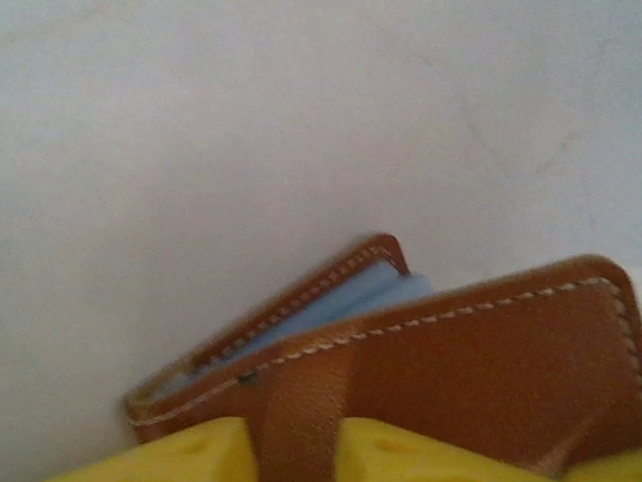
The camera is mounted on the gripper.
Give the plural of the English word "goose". Geese.
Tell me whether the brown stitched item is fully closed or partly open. It is partly open.
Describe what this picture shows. A brown, wallet-like item with pale stitching and something light blue inside lies on a pale surface, with yellow gripper fingers at the bottom edge.
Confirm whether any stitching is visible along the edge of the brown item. Yes, it is visible.
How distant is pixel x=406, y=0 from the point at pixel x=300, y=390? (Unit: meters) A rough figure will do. 0.11
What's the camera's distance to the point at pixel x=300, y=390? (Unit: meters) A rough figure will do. 0.09
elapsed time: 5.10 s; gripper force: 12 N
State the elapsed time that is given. The elapsed time is 5.10 s.
